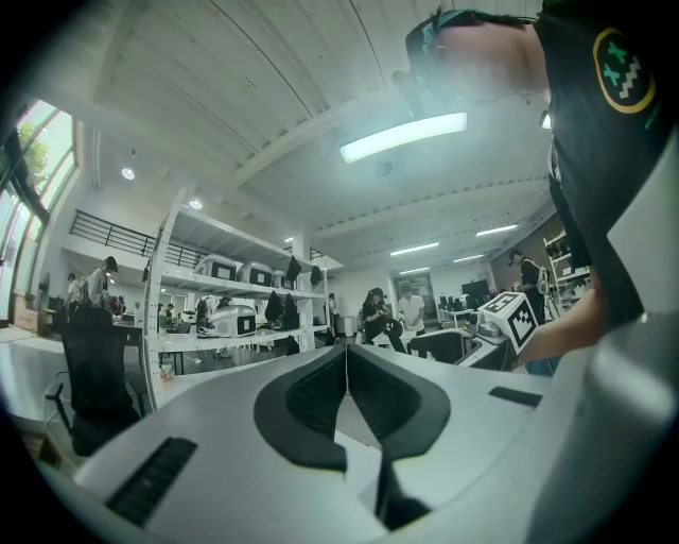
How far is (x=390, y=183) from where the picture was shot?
85.61 inches

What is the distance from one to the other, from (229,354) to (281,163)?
4.36m

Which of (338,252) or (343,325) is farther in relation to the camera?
(343,325)

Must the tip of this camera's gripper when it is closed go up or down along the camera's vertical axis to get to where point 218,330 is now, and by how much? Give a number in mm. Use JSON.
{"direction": "down", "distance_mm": 435}

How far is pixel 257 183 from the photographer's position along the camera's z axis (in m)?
1.91

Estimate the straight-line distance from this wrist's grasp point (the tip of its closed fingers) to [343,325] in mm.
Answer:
6087

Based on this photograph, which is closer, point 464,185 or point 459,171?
point 459,171

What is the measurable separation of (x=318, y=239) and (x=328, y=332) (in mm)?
2051

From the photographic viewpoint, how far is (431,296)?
232.54 inches

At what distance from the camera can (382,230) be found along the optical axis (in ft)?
11.61

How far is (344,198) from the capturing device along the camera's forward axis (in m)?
2.46

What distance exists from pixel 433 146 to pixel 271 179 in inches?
83.75

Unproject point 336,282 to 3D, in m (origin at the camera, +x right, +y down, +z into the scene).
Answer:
(-0.148, 0.469, 6.111)

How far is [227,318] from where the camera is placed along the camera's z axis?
1.08m

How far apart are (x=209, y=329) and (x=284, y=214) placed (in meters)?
2.08

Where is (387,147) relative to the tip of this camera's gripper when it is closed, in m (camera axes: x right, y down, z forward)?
(0.425, -1.185, 1.123)

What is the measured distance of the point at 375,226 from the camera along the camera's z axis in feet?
11.07

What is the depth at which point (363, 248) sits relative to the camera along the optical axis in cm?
446.5

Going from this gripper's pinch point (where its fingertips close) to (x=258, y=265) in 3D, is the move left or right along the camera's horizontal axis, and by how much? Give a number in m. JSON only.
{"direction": "left", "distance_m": 0.797}

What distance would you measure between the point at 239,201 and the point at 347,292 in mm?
4744

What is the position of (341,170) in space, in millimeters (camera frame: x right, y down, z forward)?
(5, -1311, 1913)

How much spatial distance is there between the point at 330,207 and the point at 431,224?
2.39 metres

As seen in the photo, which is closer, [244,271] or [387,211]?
[244,271]

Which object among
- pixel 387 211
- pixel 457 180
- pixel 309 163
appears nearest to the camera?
pixel 309 163

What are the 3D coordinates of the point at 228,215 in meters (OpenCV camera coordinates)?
(-2.989, -1.461, 3.644)

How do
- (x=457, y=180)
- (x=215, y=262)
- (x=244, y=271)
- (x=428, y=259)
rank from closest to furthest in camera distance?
(x=215, y=262), (x=244, y=271), (x=457, y=180), (x=428, y=259)

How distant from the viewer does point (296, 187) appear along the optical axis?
2122 millimetres
